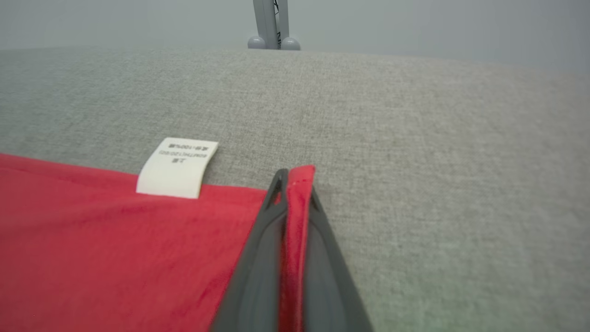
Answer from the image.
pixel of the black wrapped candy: can't see any black wrapped candy
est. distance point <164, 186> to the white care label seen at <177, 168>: 0.9cm
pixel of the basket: not in this picture
